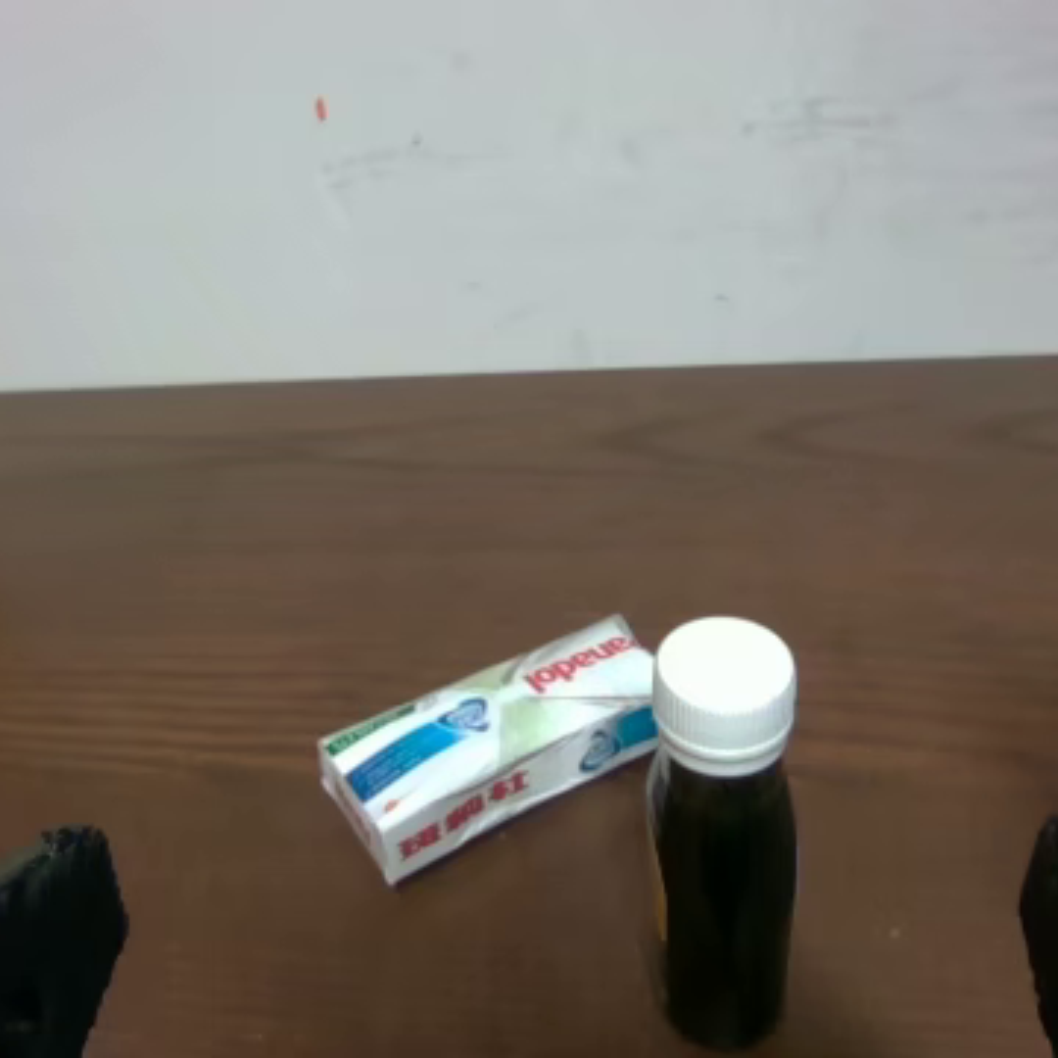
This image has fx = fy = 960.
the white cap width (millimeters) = 28
